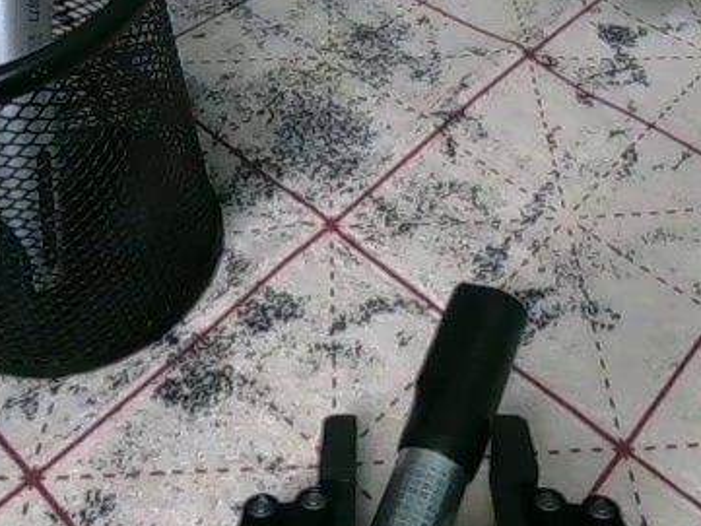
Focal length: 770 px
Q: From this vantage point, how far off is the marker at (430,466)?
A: about 6.7 inches
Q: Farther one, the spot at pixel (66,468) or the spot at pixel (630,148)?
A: the spot at pixel (630,148)
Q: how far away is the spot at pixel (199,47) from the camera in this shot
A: about 10.6 inches
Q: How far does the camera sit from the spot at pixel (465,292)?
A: about 7.6 inches
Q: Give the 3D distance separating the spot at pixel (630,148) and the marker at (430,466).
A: about 5.0 inches
